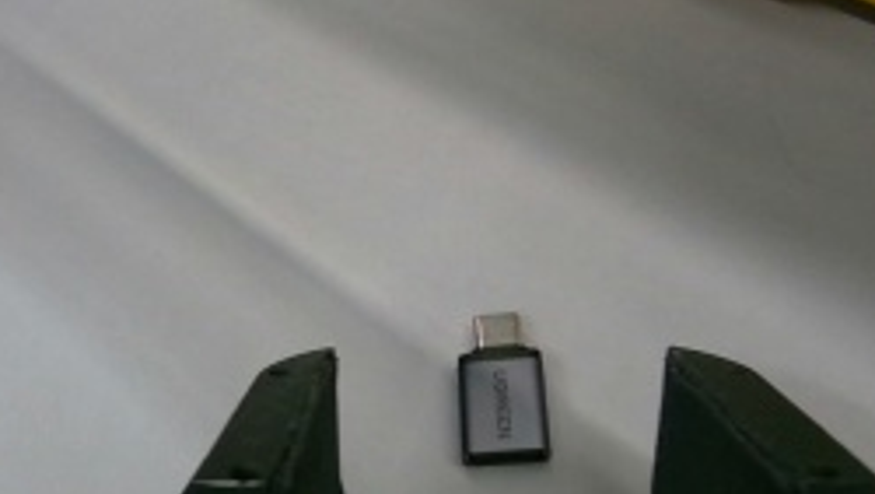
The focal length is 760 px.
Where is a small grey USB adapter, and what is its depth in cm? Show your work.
Location: (502, 376)
Edge pixels: (459, 391), (543, 386)
Span in the image = sqrt((543 - 459)^2 + (391 - 386)^2) = 84 px
Physical span ≈ 1.4 cm
Depth = focal length * physical span / span in the image = 760 * 1.4 / 84 = 12.7 cm
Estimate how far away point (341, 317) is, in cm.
13.9
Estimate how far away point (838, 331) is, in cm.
12.6
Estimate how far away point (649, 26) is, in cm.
16.2
